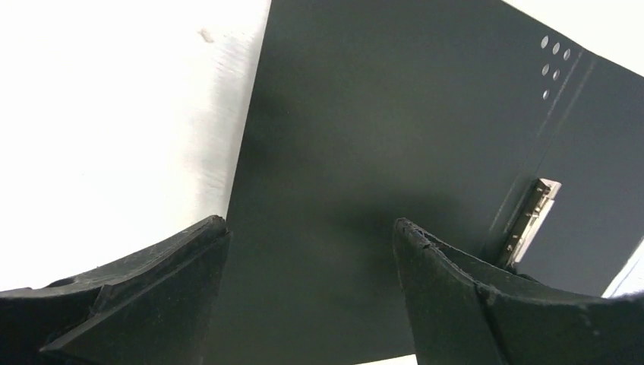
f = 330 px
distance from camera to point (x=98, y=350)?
6.6cm.

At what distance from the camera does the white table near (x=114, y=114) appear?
16.7cm.

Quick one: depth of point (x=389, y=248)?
26.8cm.

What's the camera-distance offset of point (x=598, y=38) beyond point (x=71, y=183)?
7.3cm.

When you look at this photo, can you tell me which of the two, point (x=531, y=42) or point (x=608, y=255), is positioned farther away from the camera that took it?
Point (x=608, y=255).

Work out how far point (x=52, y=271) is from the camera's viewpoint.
19.1cm.

